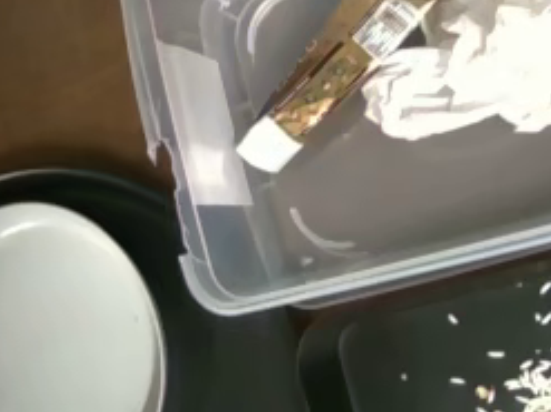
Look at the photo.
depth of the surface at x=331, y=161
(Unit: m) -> 0.389 m
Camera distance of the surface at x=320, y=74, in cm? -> 35.8 cm
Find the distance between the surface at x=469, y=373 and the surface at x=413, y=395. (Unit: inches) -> 1.2 in
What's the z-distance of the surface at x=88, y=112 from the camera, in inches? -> 17.7 in
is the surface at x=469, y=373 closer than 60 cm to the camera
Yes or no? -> Yes
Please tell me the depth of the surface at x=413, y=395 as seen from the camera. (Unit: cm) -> 37.4 cm
